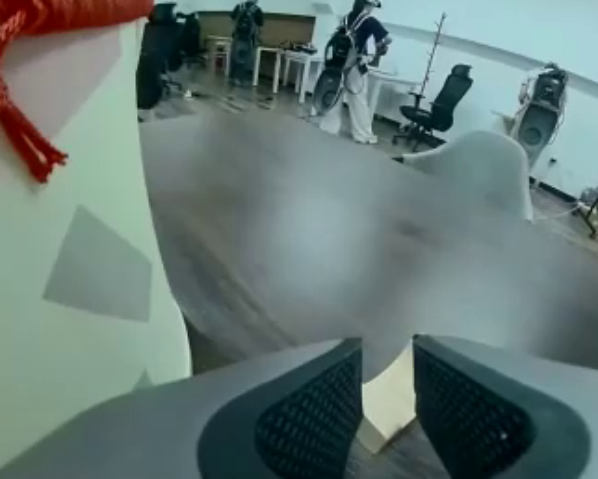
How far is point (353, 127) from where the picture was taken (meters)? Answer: 3.04
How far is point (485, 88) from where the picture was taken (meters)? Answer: 2.60
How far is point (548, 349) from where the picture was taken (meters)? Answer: 0.17
